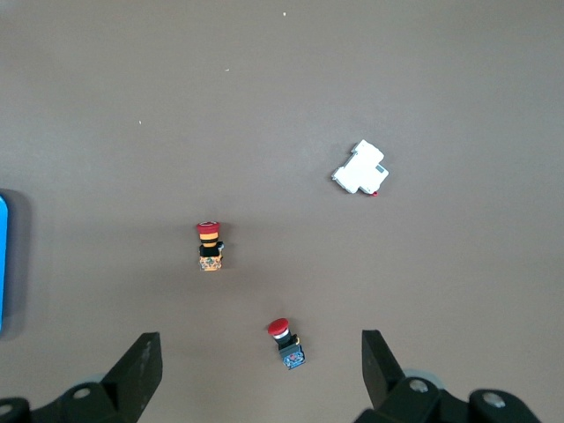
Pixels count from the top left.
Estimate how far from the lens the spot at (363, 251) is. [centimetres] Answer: 58.0 cm
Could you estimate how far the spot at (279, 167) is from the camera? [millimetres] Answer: 567 mm
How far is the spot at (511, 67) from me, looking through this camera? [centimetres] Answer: 55.0 cm
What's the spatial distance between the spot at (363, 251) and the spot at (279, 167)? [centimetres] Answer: 20.0 cm
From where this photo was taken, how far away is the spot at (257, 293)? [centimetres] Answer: 58.7 cm
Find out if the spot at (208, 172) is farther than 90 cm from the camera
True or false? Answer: False
